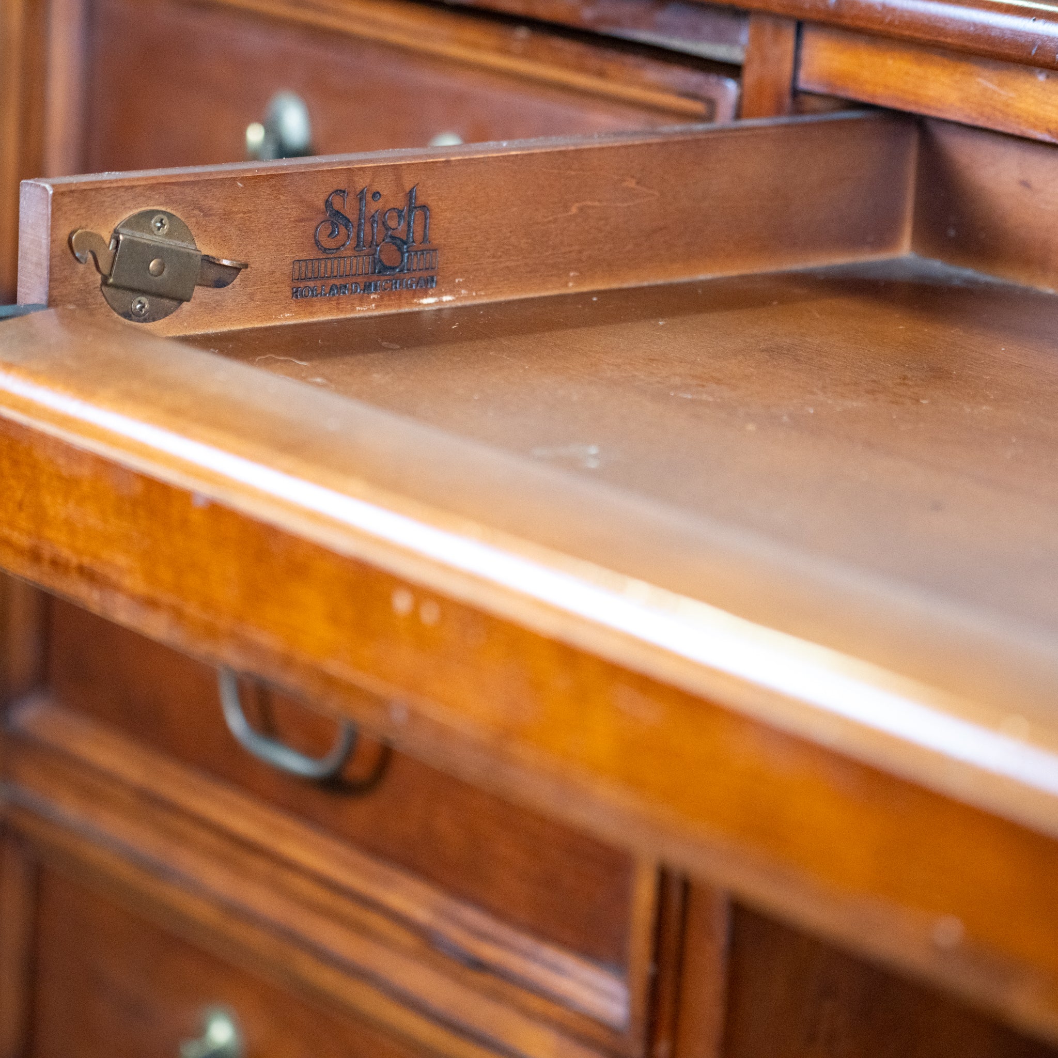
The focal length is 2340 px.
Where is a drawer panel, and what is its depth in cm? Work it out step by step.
Location: (366, 800)
Edges: (53, 648), (628, 922)
Span in the image = √((628 - 53)² + (922 - 648)²) = 637 px
Real span ≈ 30.4 cm
Distance = focal length · real span / span in the image = 2340 · 30.4 / 637 = 111.7 cm
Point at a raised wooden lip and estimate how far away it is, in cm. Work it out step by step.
Location: (500, 218)
Edges: (25, 256), (913, 186)
Span in the image = √((913 - 25)² + (256 - 186)²) = 891 px
Real span ≈ 31.5 cm
Distance = focal length · real span / span in the image = 2340 · 31.5 / 891 = 82.7 cm
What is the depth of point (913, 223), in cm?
97.3
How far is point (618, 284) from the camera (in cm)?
86.2
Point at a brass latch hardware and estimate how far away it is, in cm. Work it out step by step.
Location: (150, 265)
Edges: (70, 248), (235, 277)
Span in the image = √((235 - 70)² + (277 - 248)²) = 168 px
Real span ≈ 5.3 cm
Distance = focal length · real span / span in the image = 2340 · 5.3 / 168 = 73.8 cm
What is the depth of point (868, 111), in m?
0.958
